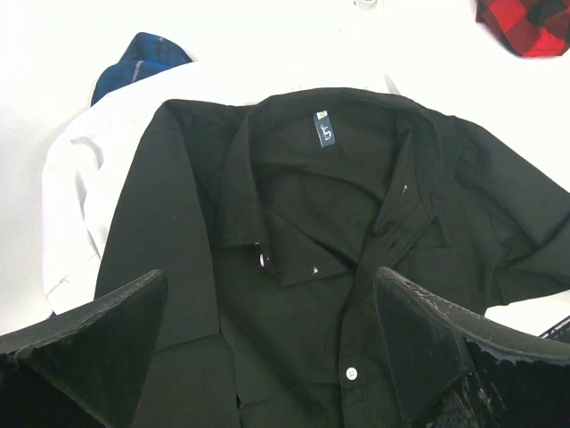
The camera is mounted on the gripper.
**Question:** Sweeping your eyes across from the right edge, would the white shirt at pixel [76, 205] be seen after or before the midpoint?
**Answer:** after

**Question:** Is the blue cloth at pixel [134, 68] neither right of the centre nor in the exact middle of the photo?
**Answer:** yes

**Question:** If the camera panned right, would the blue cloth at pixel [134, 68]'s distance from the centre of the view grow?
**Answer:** yes

